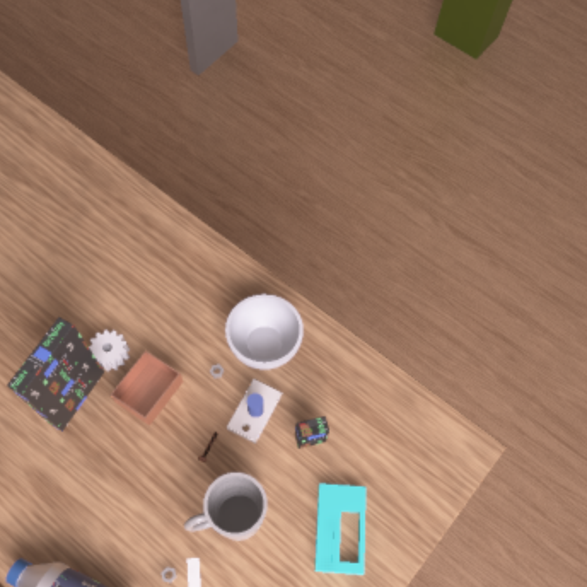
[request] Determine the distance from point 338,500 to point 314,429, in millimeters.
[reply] 95 millimeters
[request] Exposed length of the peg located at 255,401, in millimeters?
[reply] 36 millimeters
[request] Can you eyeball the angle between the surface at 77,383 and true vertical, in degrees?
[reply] 0 deg
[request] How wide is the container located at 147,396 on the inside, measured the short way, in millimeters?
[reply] 53 millimeters
